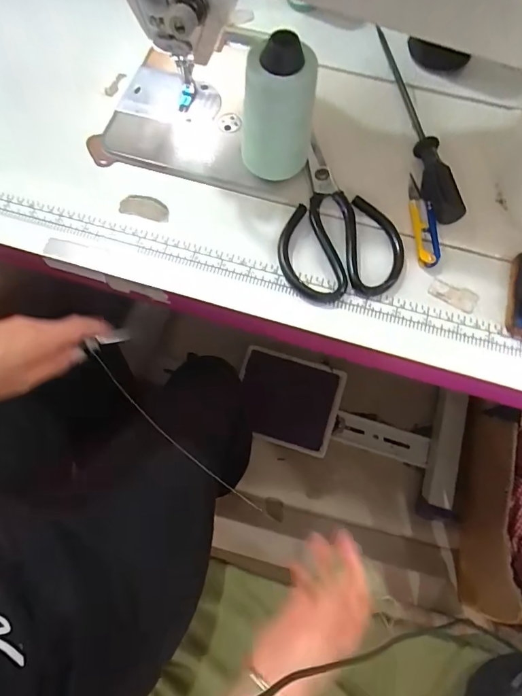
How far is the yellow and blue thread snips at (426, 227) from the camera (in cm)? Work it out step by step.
Endpoints: (412, 174), (428, 268)
True span ≈ 8.3 cm
Span in pixels = √((428 - 412)² + (268 - 174)²) = 95 px
Focal length ≈ 440 px
Distance from the camera = focal length · true span / span in pixels = 440 · 8.3 / 95 = 38.4 cm
